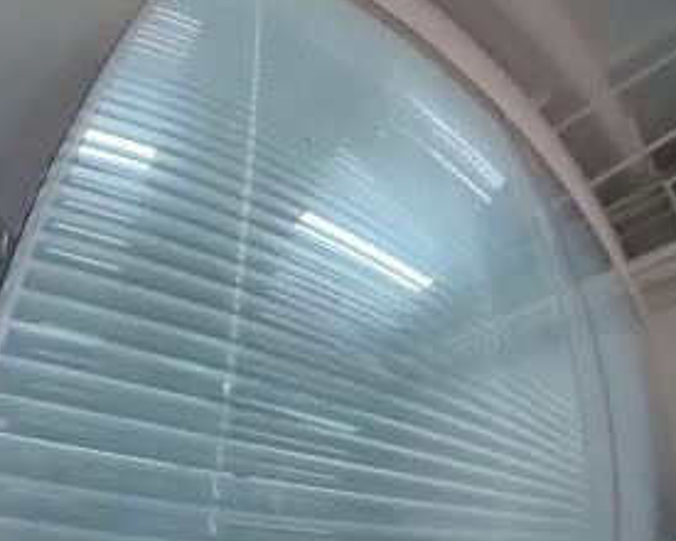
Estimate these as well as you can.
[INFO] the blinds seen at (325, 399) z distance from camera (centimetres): 25.3
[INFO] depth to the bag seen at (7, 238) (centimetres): Bag not visible
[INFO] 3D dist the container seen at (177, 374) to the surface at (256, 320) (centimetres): Container not visible
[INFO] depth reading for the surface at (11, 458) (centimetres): 10.8
